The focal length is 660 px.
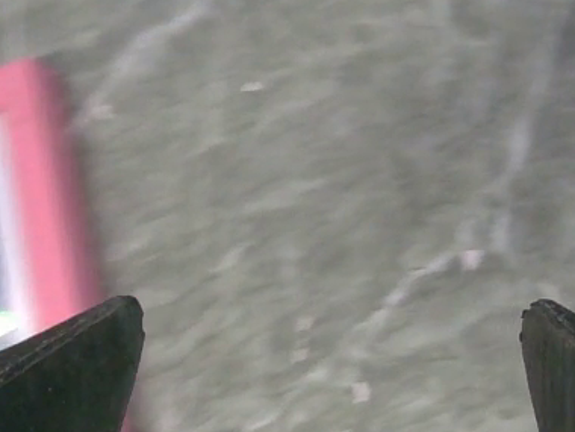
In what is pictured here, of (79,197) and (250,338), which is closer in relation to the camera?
(250,338)

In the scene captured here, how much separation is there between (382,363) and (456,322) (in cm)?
3.7

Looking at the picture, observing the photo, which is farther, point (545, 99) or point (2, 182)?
point (2, 182)

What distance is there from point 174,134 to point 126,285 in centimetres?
7.7

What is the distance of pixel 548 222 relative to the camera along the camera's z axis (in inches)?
10.94

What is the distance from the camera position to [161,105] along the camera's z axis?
33.5 cm

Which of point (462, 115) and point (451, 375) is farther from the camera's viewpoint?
point (462, 115)

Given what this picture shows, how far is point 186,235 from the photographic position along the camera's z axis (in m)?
0.32

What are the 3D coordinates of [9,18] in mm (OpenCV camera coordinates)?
(-147, -105, 368)

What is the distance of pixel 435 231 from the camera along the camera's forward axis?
28.9 cm

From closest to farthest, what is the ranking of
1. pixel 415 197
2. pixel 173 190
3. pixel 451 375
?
pixel 451 375, pixel 415 197, pixel 173 190

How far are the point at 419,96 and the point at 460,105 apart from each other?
0.02 m

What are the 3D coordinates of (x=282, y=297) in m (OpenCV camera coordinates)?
(-0.002, 0.037, 0.297)

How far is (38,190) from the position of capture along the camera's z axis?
32.1 centimetres

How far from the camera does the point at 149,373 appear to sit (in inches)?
11.93

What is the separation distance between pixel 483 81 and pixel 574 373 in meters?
0.22

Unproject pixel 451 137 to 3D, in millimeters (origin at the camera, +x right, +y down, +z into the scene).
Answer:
(76, -36, 297)

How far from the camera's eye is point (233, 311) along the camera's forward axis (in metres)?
0.30

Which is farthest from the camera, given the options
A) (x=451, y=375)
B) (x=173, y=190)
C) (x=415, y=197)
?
(x=173, y=190)

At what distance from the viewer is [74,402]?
0.12 meters

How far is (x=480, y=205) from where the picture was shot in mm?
287

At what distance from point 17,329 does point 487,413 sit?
217 millimetres

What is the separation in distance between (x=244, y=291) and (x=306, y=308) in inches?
1.18
